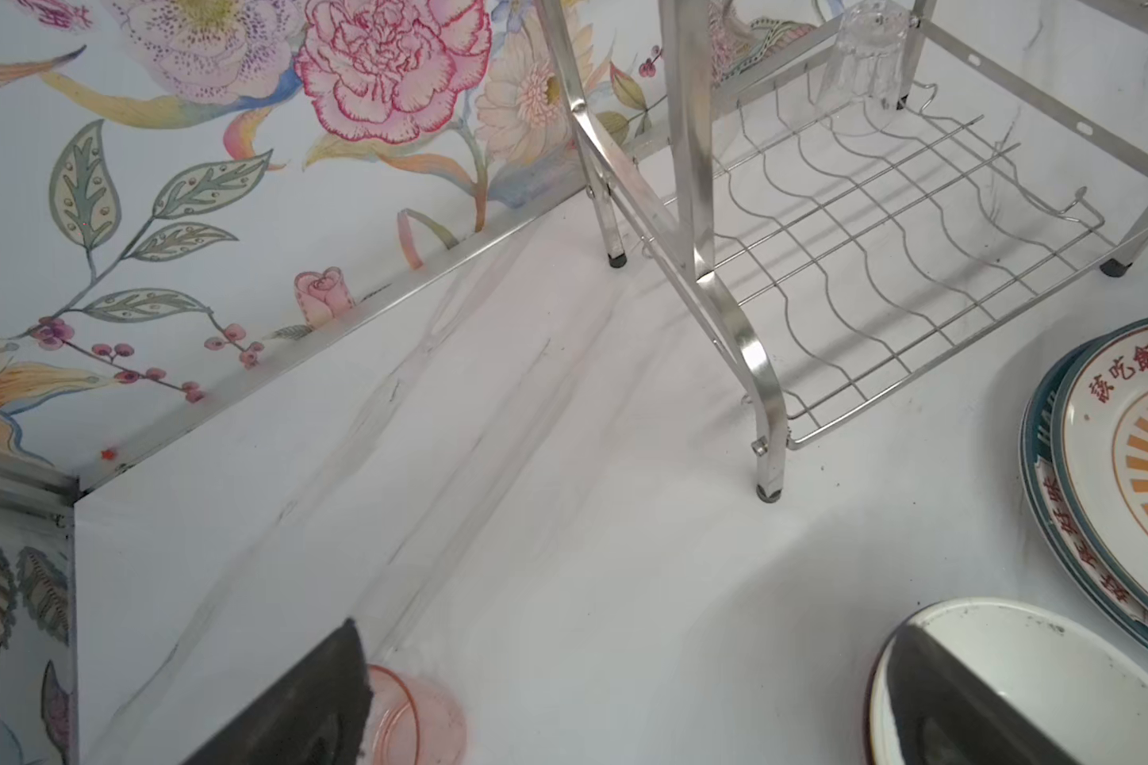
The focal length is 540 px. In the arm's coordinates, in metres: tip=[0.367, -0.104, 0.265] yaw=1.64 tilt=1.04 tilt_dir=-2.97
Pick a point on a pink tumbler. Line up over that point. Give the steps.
Pink tumbler: pixel (411, 750)
Going straight down, the gripper lands at: (698, 701)
Error right in the picture ~ -0.174 m
Error up in the picture ~ -0.021 m
Picture right, in the arm's axes = (cos(yaw), sin(yaw)) = (cos(1.64), sin(1.64)) = (-0.069, 0.998)
Picture up, in the arm's axes = (-sin(yaw), cos(yaw)) = (-0.998, -0.069)
Move = error right * picture right + error up * picture up = -0.174 * (-0.069, 0.998) + (-0.021) * (-0.998, -0.069) = (0.033, -0.172) m
Goal = tip + move = (0.367, -0.104) + (0.033, -0.172) = (0.400, -0.276) m
Distance to move = sqrt(0.033**2 + (-0.172)**2) = 0.175 m
Lined up before the move (within 0.02 m)? 0.175 >= 0.02, so no
